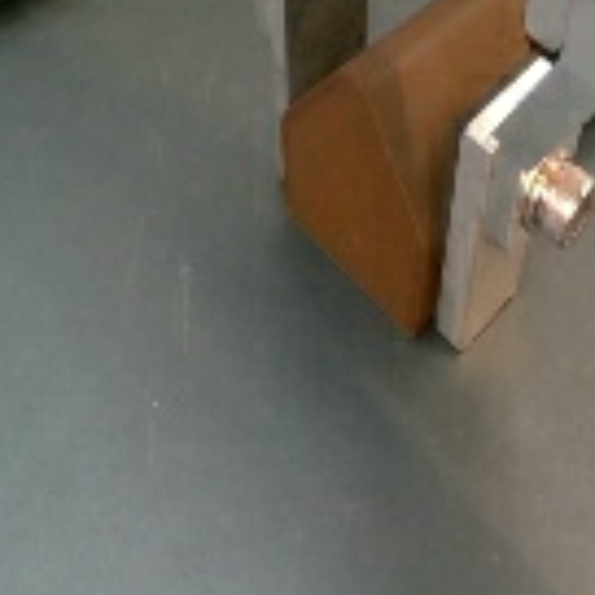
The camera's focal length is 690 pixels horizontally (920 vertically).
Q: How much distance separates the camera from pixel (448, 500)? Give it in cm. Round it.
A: Its depth is about 12 centimeters.
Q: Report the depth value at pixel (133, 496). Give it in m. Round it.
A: It's roughly 0.12 meters from the lens.
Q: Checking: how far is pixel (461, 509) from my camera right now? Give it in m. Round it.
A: Around 0.12 meters.
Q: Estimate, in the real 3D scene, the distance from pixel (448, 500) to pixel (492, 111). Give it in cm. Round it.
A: It comes to 5 centimeters.
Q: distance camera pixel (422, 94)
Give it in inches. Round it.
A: 5 inches.
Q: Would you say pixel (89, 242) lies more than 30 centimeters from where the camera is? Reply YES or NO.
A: NO
